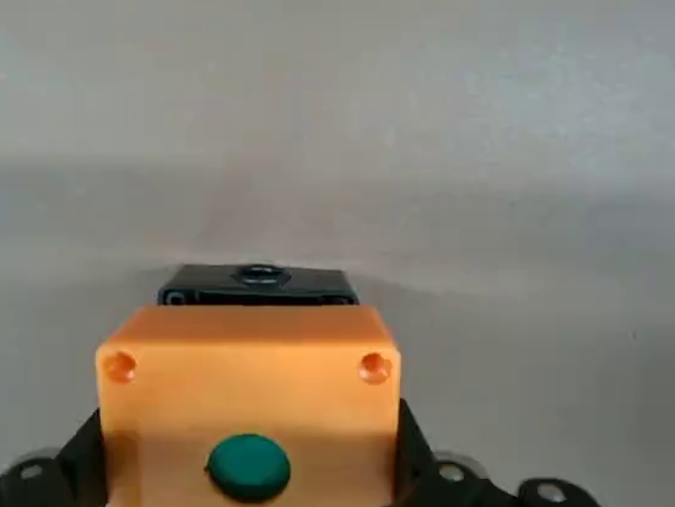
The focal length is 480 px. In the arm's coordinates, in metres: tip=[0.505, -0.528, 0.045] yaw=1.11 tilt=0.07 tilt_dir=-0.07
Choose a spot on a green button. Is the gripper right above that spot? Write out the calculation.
Green button: pixel (250, 467)
Where the gripper would land: (259, 409)
Error right in the image ~ 0.000 m
Error up in the image ~ 0.004 m
Image right, in the arm's axes = (cos(yaw), sin(yaw)) = (cos(1.11), sin(1.11)) = (0.445, 0.896)
Image up, in the arm's axes = (-sin(yaw), cos(yaw)) = (-0.896, 0.445)
Move = error right * image right + error up * image up = 0.000 * (0.445, 0.896) + 0.004 * (-0.896, 0.445) = (-0.004, 0.002) m
Goal = tip + move = (0.505, -0.528) + (-0.004, 0.002) = (0.501, -0.526) m
Distance to move = sqrt((-0.004)**2 + 0.002**2) = 0.004 m
Lined up (within 0.02 m)? 0.004 < 0.02, so yes
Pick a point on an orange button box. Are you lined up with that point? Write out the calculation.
Orange button box: pixel (246, 383)
Where the gripper would land: (259, 409)
Error right in the image ~ -0.001 m
Error up in the image ~ 0.026 m
Image right, in the arm's axes = (cos(yaw), sin(yaw)) = (cos(1.11), sin(1.11)) = (0.445, 0.896)
Image up, in the arm's axes = (-sin(yaw), cos(yaw)) = (-0.896, 0.445)
Move = error right * image right + error up * image up = -0.001 * (0.445, 0.896) + 0.026 * (-0.896, 0.445) = (-0.024, 0.011) m
Goal = tip + move = (0.505, -0.528) + (-0.024, 0.011) = (0.481, -0.517) m
Distance to move = sqrt((-0.024)**2 + 0.011**2) = 0.026 m
Lined up (within 0.02 m)? 0.026 >= 0.02, so no
